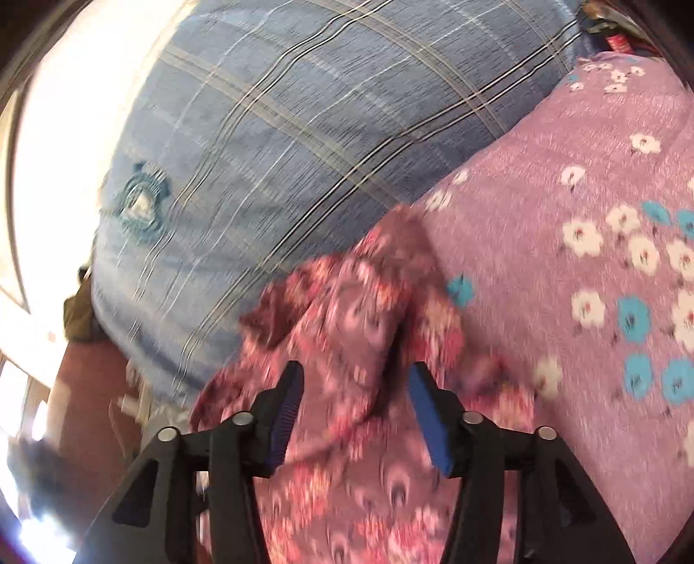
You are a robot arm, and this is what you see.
Operator: Find the distance between the surface at (232, 218) and the surface at (229, 107). Reply in plain English.
Robot: Close to 150 mm.
Operator: which is nearer, the surface at (194, 324) or the surface at (566, 397)
Reply in plain English.
Robot: Pretty sure it's the surface at (566, 397).
Operator: What distance separates the surface at (232, 218) from the camera? Reply in plain English.
Robot: Approximately 324 mm.
Operator: Looking at this photo, what's the depth of the surface at (269, 86)? Reply in plain English.
Robot: About 215 mm.
Operator: Can you tell me which is farther away, the surface at (468, 397) or the surface at (229, 107)? Reply in plain English.
Robot: the surface at (229, 107)
Operator: How far is the surface at (566, 397) to the surface at (468, 397)? Reply in plain English.
Robot: Just about 53 mm.
Operator: Work out how far the surface at (247, 230) is from the camera's viewpoint. Reply in plain English.
Robot: Its depth is about 335 mm.
